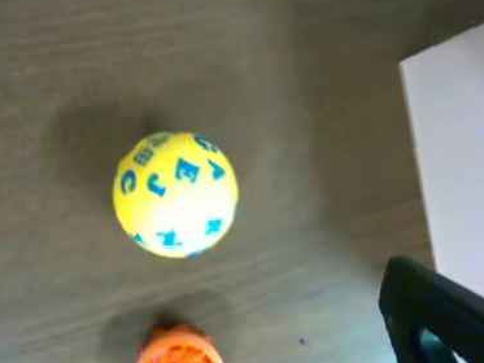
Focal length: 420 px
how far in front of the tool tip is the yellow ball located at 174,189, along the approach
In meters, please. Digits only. 0.095
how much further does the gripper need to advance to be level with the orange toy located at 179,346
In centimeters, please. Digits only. 8.5
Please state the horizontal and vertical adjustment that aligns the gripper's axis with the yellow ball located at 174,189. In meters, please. left: 0.005, then down: 0.039
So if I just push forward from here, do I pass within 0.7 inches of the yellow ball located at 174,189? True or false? False.
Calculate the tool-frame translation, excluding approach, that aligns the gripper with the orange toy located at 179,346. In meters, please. left: 0.003, then down: 0.136
